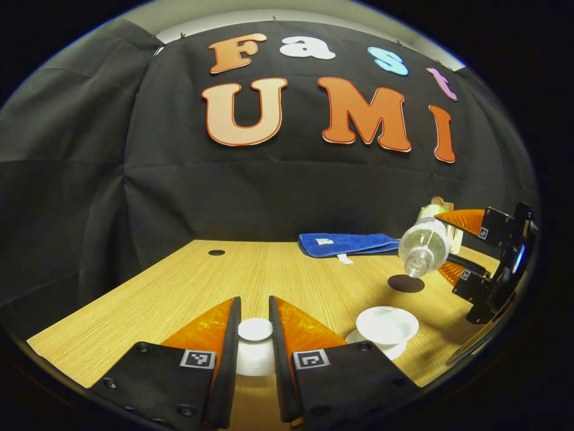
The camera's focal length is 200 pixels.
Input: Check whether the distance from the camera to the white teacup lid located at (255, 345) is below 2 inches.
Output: No.
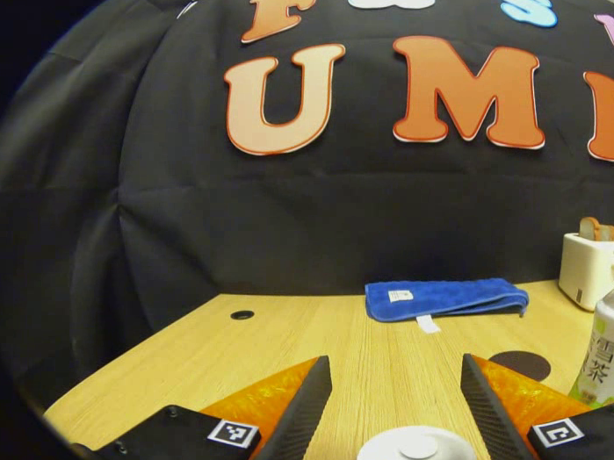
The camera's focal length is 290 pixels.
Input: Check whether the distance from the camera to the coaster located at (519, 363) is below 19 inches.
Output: Yes.
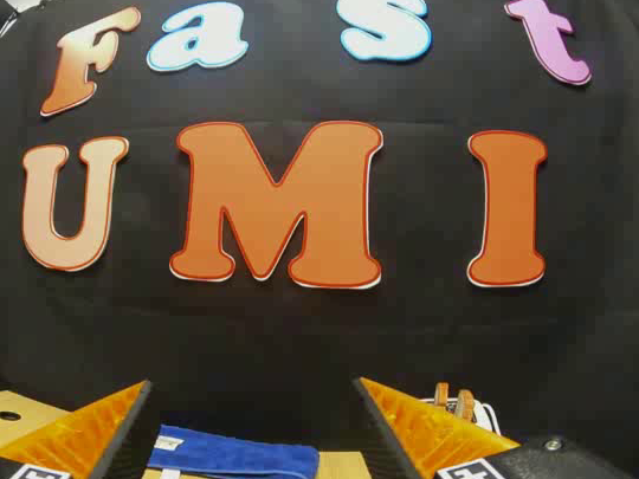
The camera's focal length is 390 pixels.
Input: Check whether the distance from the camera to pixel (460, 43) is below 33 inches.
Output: Yes.
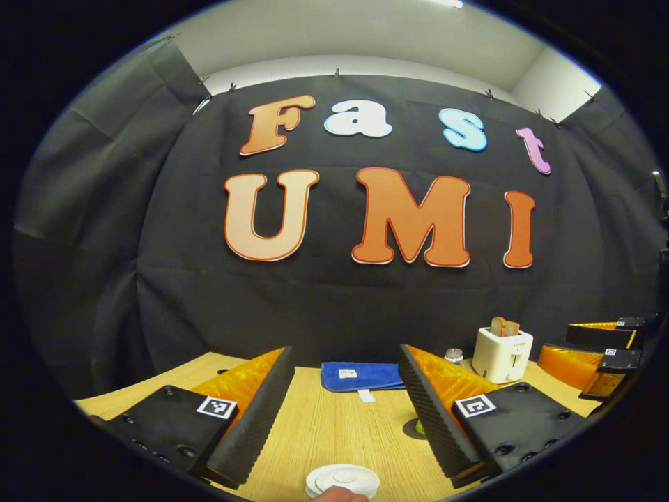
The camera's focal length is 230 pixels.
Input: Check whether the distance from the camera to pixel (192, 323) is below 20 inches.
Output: No.
